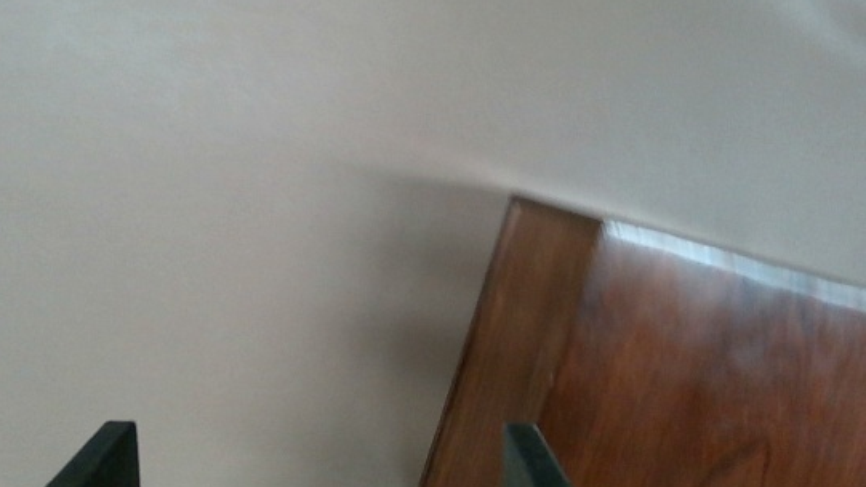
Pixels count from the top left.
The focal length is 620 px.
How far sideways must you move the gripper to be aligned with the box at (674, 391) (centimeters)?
From here, 22.5 centimeters right.
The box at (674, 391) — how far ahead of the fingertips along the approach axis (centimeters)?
Still 25.1 centimeters.
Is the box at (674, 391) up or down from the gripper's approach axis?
Move down.
